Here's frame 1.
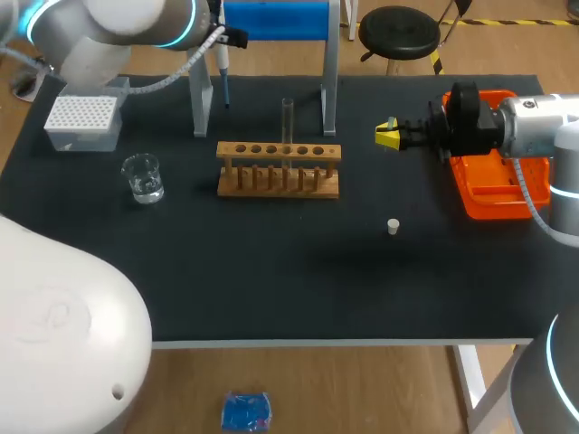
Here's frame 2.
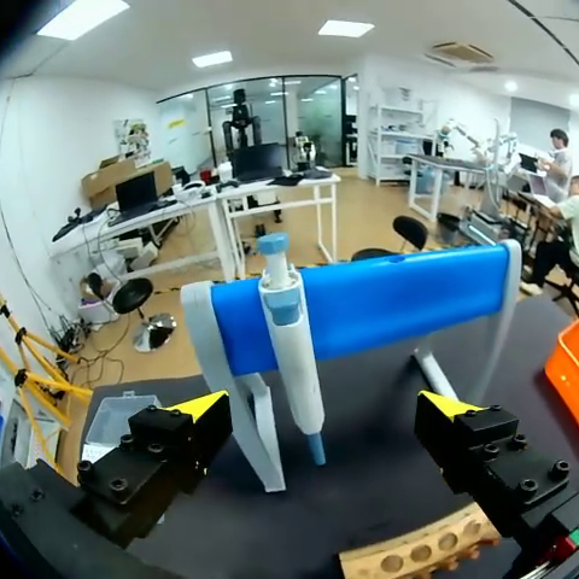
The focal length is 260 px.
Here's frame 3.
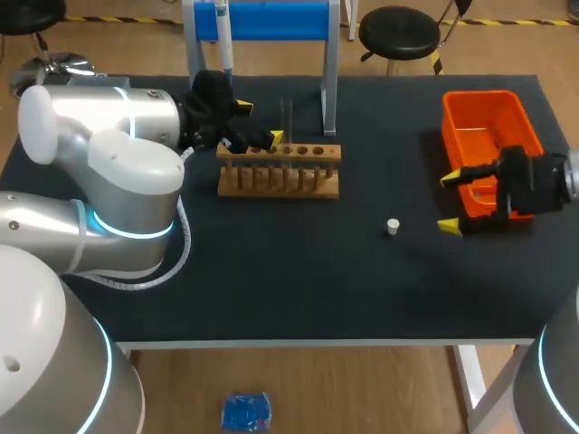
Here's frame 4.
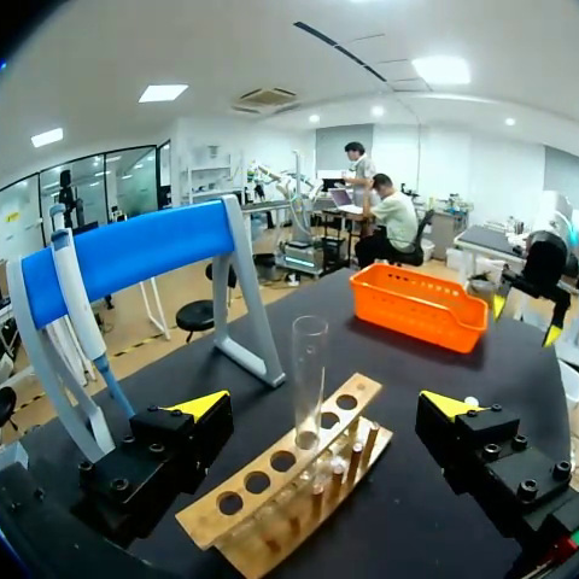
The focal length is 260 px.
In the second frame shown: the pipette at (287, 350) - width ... 2.3 cm
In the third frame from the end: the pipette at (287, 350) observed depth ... 14.6 cm
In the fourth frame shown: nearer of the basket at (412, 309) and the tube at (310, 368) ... the tube
